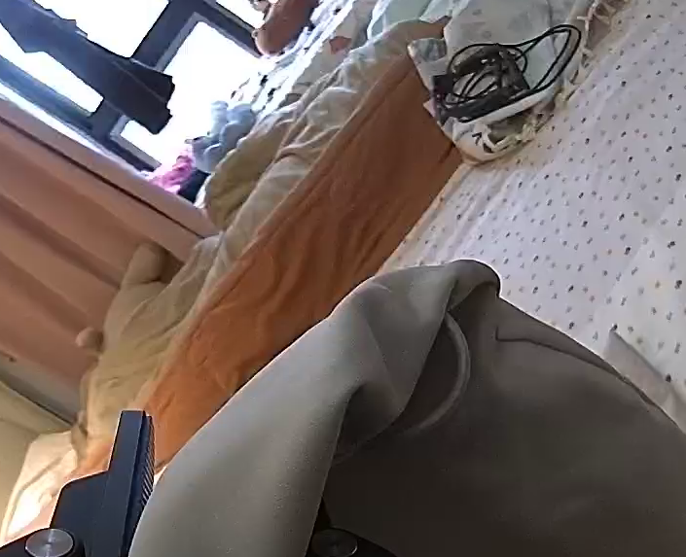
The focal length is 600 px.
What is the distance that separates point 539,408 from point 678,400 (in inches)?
8.99

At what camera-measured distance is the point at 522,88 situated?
0.696 metres

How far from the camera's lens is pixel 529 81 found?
2.276 feet

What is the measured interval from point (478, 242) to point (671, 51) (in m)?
0.282

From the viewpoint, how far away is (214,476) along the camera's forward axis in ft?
0.266

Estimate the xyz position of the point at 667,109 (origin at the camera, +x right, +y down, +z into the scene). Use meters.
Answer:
(0.286, -0.139, 0.459)

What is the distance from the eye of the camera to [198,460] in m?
0.084

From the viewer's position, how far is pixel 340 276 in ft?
3.113

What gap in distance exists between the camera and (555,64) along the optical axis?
66.5 cm

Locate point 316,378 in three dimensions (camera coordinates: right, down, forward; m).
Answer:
(-0.004, 0.015, 0.091)

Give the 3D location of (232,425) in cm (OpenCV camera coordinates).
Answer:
(-1.6, 2.2, 9.0)

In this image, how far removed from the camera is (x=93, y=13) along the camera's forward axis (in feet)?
7.069

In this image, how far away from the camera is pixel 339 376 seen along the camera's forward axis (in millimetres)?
90

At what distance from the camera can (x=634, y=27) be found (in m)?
0.574
